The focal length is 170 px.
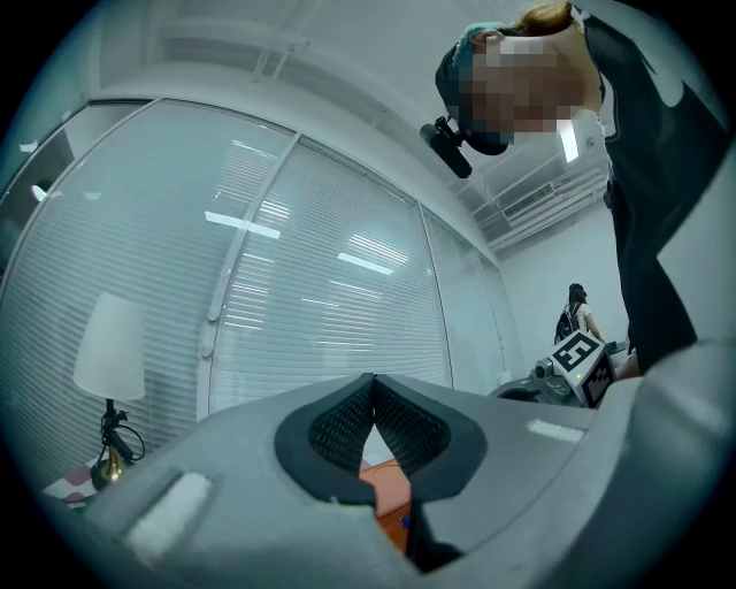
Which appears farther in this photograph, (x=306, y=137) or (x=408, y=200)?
(x=408, y=200)

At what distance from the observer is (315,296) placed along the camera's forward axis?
604 mm

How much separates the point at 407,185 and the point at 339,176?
796 mm

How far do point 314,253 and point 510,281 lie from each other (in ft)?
10.52

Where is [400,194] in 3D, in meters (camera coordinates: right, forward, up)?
(0.258, 1.331, 0.812)

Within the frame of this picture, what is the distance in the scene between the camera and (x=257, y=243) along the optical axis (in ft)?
1.74

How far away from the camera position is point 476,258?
1.96 m

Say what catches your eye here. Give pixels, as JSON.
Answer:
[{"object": "open box", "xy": [385, 494]}]

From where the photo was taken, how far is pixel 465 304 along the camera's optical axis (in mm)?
1302

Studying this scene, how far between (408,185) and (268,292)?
1.56 metres

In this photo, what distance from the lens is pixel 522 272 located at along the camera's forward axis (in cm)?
234.9

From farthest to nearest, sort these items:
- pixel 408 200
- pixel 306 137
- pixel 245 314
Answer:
pixel 408 200, pixel 306 137, pixel 245 314

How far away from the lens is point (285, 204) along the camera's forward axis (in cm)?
65.3

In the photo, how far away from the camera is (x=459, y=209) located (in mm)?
2253

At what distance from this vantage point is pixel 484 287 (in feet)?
5.78

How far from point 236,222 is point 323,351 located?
1.797 feet

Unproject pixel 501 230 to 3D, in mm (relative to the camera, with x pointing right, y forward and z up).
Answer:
(2444, 2659, 1132)

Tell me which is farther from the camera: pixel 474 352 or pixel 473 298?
pixel 473 298
